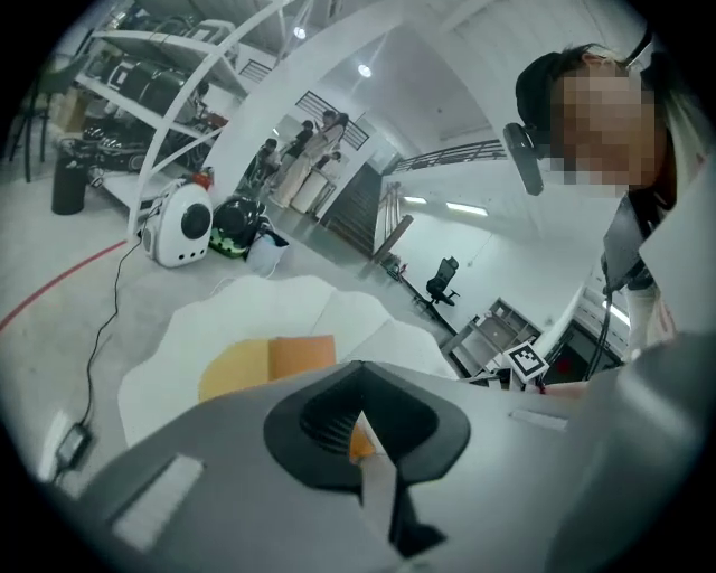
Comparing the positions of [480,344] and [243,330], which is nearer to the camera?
[243,330]

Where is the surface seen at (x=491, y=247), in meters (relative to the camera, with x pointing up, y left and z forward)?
(0.690, -2.597, 2.838)

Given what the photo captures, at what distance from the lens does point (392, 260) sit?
424.4 centimetres

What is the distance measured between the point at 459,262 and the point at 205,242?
12.980ft

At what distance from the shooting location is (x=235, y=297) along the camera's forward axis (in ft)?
1.47

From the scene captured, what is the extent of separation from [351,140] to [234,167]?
20.931ft

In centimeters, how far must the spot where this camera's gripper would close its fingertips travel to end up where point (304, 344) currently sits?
39.4

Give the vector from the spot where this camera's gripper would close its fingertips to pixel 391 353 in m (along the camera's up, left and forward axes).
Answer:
(-0.169, -0.087, 0.396)

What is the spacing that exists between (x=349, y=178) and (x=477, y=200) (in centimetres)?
280.1

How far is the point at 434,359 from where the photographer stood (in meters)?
0.46

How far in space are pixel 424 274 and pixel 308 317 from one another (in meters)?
3.84

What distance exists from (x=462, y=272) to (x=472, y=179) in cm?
187.5

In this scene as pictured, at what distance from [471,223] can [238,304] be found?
4496mm

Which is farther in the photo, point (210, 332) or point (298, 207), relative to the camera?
point (298, 207)

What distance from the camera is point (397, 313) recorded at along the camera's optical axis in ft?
6.39

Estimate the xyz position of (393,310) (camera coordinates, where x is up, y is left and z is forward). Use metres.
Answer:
(-0.324, -0.374, 1.915)

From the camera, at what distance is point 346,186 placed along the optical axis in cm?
276.4

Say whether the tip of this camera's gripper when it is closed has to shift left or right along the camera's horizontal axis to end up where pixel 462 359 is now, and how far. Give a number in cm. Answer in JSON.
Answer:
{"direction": "right", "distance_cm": 162.4}

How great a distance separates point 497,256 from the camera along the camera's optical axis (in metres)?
2.66

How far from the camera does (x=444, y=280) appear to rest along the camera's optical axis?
121.82 inches

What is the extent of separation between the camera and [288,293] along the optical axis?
1.794 ft

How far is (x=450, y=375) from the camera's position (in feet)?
1.41

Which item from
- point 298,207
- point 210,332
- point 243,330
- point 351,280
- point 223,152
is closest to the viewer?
point 210,332

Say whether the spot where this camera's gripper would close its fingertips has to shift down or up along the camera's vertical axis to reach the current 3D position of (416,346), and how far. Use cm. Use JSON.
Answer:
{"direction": "down", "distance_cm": 15.1}

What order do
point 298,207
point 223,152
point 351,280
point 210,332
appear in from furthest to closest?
1. point 298,207
2. point 351,280
3. point 223,152
4. point 210,332

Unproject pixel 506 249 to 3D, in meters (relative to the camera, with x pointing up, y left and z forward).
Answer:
(0.628, -2.714, 2.559)

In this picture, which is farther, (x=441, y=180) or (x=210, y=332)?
(x=441, y=180)
